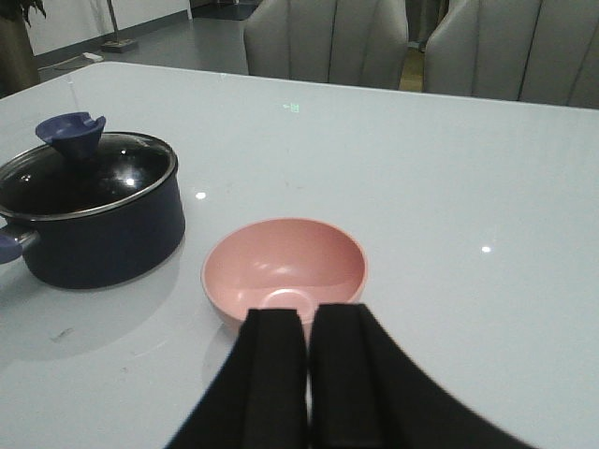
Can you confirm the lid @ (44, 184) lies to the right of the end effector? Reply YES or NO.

NO

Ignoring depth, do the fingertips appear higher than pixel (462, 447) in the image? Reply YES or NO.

YES

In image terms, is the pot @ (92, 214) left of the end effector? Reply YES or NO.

YES

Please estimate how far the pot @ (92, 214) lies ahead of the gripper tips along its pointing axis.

About 26.6 cm

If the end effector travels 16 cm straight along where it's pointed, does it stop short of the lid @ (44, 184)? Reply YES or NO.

YES

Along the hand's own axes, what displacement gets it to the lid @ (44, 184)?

Left: 23.6 cm, down: 5.3 cm and forward: 30.8 cm

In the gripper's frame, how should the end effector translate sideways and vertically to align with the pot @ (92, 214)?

Left: 17.6 cm and down: 6.7 cm

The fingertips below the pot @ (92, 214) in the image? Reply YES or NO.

YES

